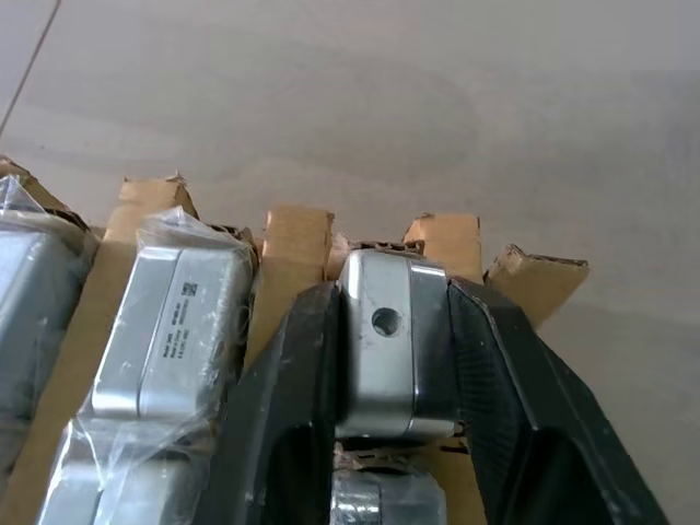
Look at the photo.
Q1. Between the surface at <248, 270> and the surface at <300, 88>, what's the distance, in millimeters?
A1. Just about 126 millimeters.

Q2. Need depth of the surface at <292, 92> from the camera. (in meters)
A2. Somewhere near 0.197 meters.

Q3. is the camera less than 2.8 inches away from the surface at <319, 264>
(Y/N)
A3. N

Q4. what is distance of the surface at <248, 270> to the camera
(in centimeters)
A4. Maybe 10.5 centimeters.

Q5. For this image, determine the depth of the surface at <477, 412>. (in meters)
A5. The depth is 0.073 meters.

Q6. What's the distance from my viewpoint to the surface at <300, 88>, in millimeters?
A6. Looks like 199 millimeters.

